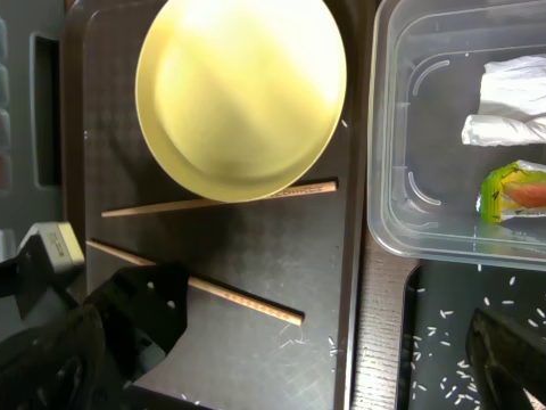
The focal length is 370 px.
(1) Is the thin wooden chopstick @ x=196, y=283 at a distance of less than 60 cm from the tips of the gripper fingers? Return a boolean.
Solution: true
